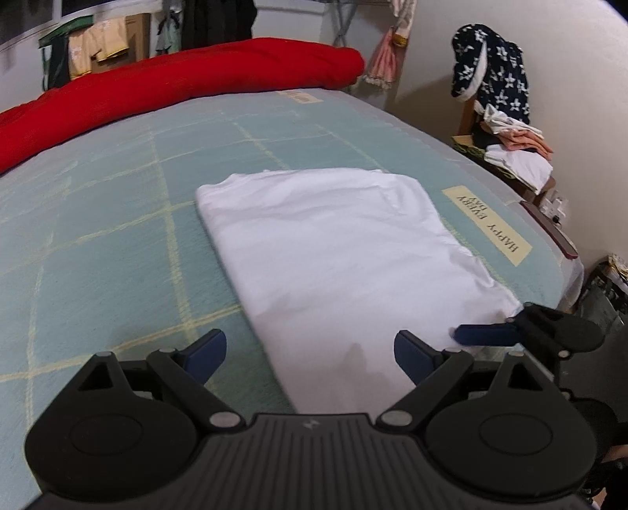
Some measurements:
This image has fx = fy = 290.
Operator: How far off is the pale green bed located at column 98, row 243 from whoever took this picture? Give it in mm. Answer in JSON.
Robot: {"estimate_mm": 242}
Operator: Based on this photo, what's the distance between the folded white garment located at column 334, row 251 and the pale green bed located at column 98, row 243? Give it in mm. Answer in JSON.
Robot: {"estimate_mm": 239}
Operator: Which is nearer to the camera, would you say: the point at column 303, row 85 or the point at column 97, row 81? Answer in JSON.
Robot: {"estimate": "point at column 97, row 81"}
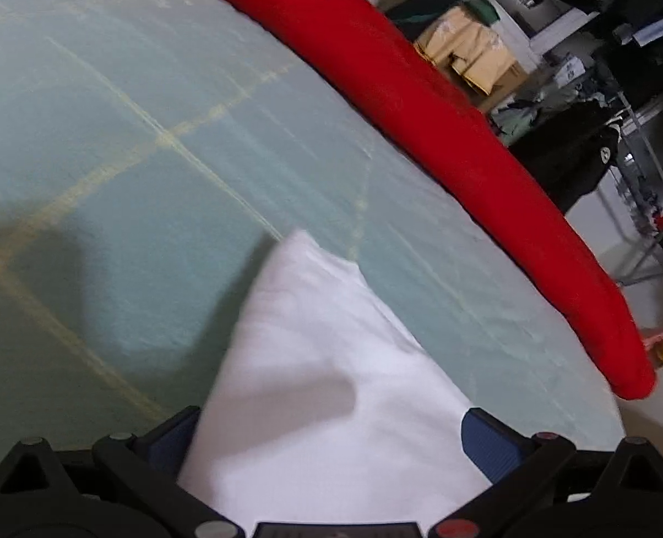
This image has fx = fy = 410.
Operator: How far off is the pale green bed sheet located at column 121, row 109 from whoever took this picture? Give it in mm. Answer in JSON.
Robot: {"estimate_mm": 231}
Operator: Based on this photo, what's the distance between the pale green bed sheet located at column 121, row 109 and the long red bolster located at column 424, row 125? Give it in mm. Answer in JSON.
Robot: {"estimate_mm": 439}
Operator: Which is nearer to the camera, would you say: the point at column 196, row 42 or the point at column 195, row 133? Answer in JSON.
Robot: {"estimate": "point at column 195, row 133"}
